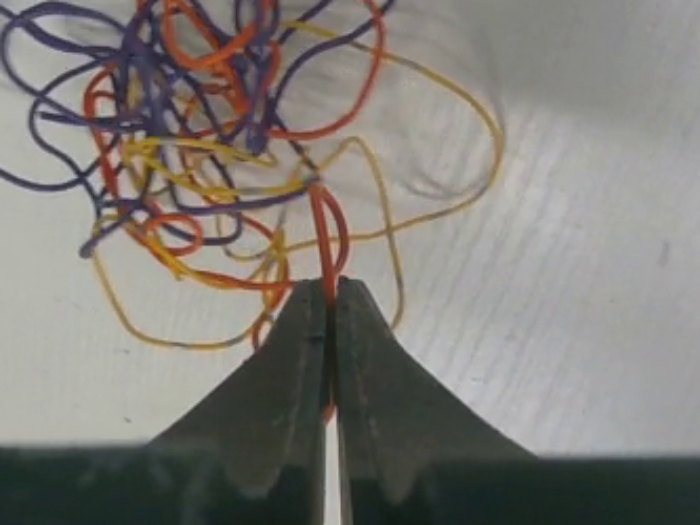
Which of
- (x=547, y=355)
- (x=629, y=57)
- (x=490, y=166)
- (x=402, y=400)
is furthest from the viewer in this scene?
(x=547, y=355)

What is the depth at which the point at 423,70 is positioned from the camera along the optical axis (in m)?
0.198

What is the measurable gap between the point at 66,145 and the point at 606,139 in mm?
151

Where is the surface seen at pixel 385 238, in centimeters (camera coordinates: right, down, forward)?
(1.0, -0.7, 22.3)

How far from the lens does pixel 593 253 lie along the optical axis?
0.208 metres

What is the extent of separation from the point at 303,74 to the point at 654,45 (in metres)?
0.084

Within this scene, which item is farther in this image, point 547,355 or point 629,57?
point 547,355

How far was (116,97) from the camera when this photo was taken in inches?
8.58

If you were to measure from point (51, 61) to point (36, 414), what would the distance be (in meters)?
0.134

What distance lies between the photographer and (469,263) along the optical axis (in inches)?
8.62

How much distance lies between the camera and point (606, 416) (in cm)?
22.9

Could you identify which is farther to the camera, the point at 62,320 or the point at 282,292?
the point at 62,320

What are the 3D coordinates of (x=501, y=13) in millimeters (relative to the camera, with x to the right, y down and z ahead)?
(35, -58, 186)

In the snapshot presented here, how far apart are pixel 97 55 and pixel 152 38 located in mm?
21

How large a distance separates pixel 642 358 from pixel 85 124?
16.5 centimetres

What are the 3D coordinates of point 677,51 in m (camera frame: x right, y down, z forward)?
(0.073, -0.047, 0.180)

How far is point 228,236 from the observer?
0.758 feet

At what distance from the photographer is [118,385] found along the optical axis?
277 mm

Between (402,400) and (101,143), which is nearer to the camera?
(402,400)

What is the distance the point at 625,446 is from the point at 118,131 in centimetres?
16.4

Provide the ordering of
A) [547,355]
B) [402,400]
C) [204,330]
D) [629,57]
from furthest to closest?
[204,330], [547,355], [629,57], [402,400]

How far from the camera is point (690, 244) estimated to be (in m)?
0.200

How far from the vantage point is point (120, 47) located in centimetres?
21.4
